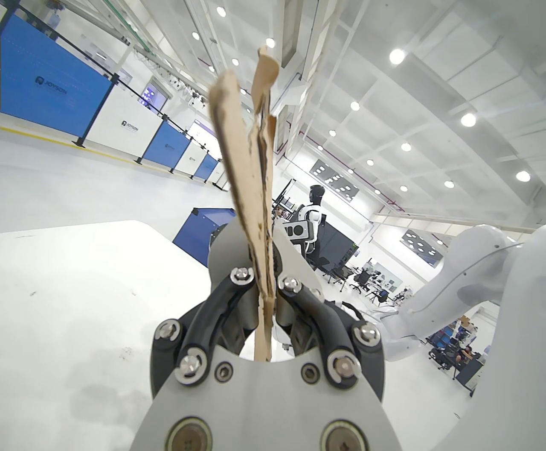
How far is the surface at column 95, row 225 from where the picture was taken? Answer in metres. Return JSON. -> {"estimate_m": 0.516}
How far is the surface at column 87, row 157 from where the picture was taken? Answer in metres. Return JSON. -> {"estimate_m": 2.597}
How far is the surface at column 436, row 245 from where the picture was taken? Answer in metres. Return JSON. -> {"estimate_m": 5.912}
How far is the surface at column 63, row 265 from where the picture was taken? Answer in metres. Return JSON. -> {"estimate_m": 0.357}
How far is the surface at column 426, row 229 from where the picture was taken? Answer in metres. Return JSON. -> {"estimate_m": 5.866}
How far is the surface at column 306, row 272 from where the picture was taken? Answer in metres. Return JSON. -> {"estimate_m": 0.099}
